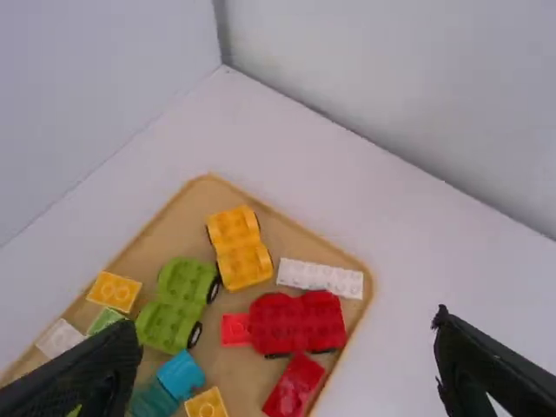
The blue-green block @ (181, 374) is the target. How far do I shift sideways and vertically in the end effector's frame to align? 9.7 centimetres to the left, 19.9 centimetres down
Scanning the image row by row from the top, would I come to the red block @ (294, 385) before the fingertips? nope
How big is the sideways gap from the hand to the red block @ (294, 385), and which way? 0.8 centimetres to the right
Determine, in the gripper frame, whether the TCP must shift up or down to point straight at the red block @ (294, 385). down
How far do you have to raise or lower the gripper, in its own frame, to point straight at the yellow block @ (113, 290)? 15.6 centimetres down
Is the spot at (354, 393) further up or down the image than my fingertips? down
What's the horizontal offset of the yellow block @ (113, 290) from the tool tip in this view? 18.0 centimetres to the left
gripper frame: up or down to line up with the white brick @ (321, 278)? down
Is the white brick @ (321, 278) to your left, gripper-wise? nope
